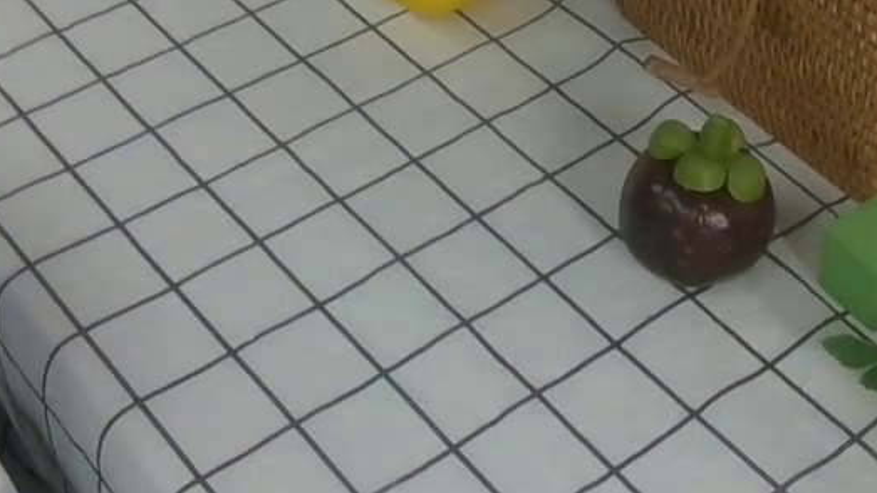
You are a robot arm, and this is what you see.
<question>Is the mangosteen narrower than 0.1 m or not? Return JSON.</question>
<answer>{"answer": true}</answer>
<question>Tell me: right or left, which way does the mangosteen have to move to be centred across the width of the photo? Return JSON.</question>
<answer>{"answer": "left"}</answer>
